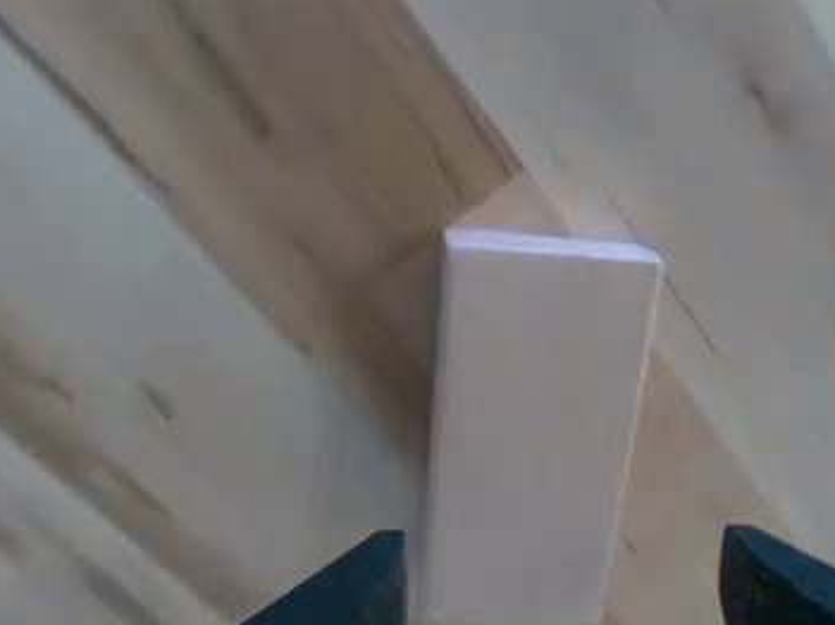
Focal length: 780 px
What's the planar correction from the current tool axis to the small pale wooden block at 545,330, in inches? The in-plane displacement from the gripper axis to the small pale wooden block at 545,330 amounts to 0.1 in to the left and 1.2 in up.
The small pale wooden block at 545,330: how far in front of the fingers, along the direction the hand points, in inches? The forward offset of the small pale wooden block at 545,330 from the gripper's fingertips along the gripper's pointing direction is 0.6 in.
